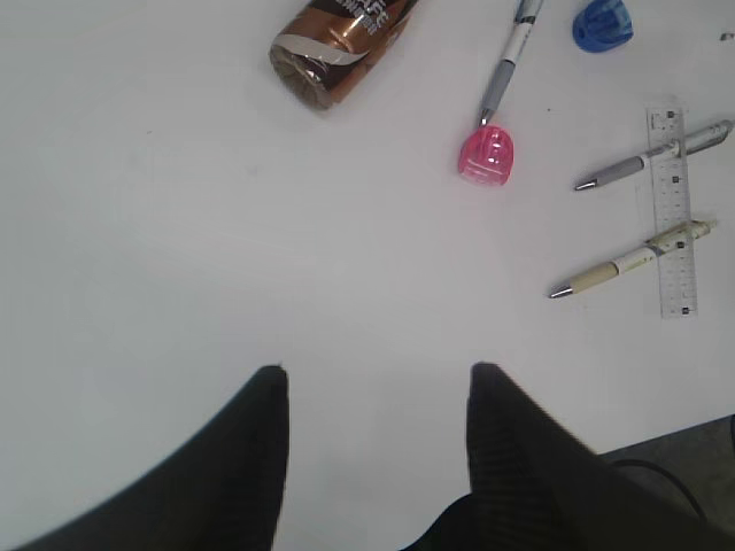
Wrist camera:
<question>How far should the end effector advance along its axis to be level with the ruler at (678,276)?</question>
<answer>Close to 306 millimeters.</answer>
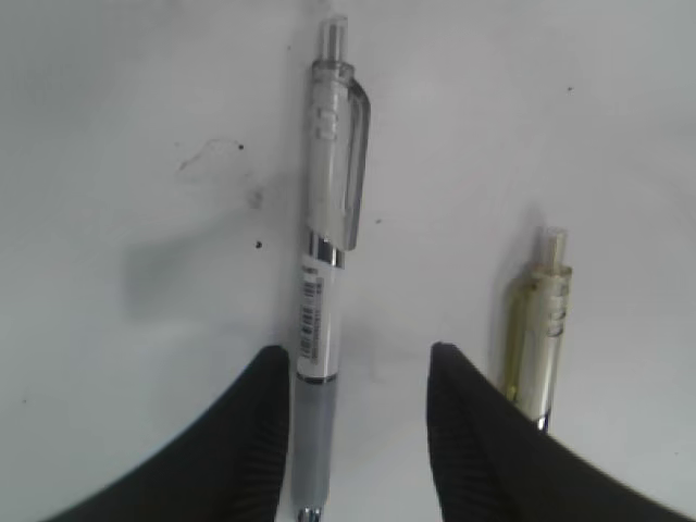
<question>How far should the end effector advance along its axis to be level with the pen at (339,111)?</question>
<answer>Close to 37 millimeters.</answer>
